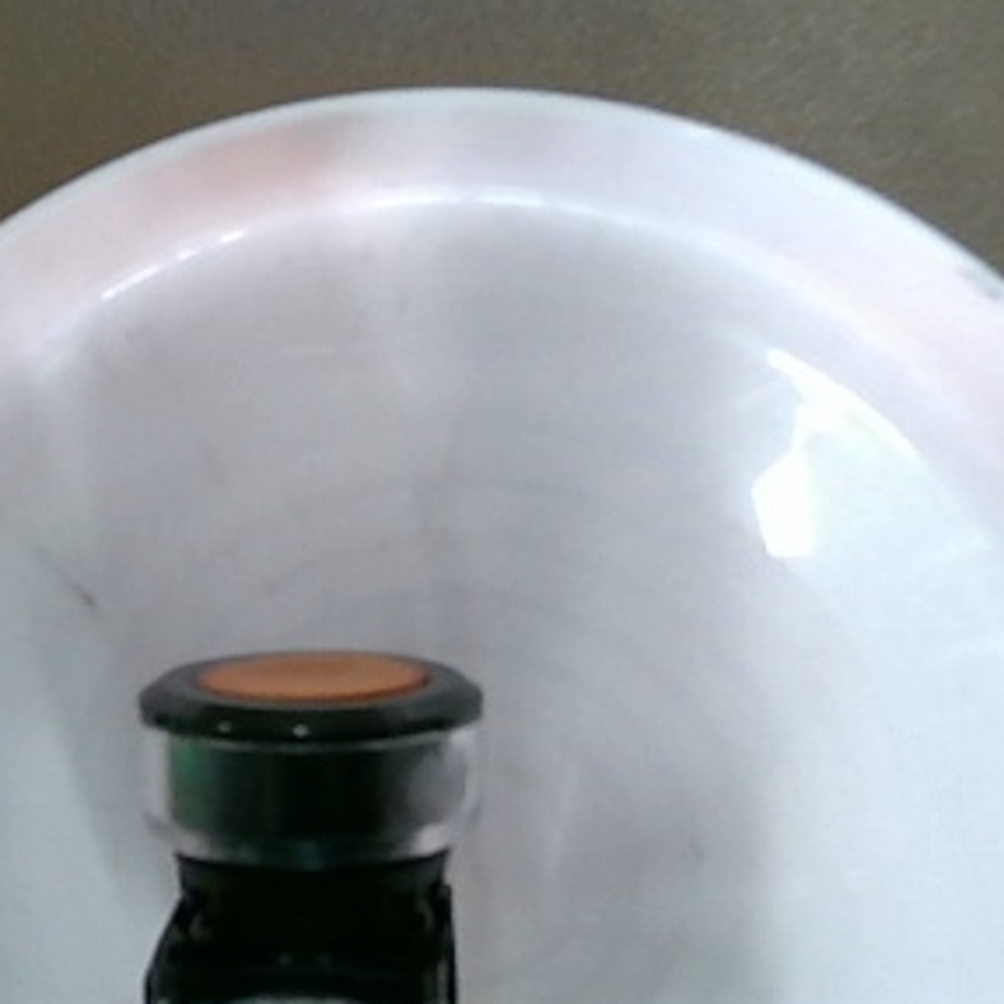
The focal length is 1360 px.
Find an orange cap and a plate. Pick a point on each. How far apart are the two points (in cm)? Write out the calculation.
Orange cap: pixel (309, 690), depth ≈ 13.6 cm
Plate: pixel (862, 816), depth ≈ 16.4 cm
Offset across the image ≈ 6.7 cm
Depth offset = 16.4 − 13.6 = 2.8 cm
Total distance = √(offset across the image² + depth offset²) = √(6.7² + 2.8²) = 7.3 cm
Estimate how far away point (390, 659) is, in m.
0.149
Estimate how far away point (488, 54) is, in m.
0.152
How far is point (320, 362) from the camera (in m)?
0.156
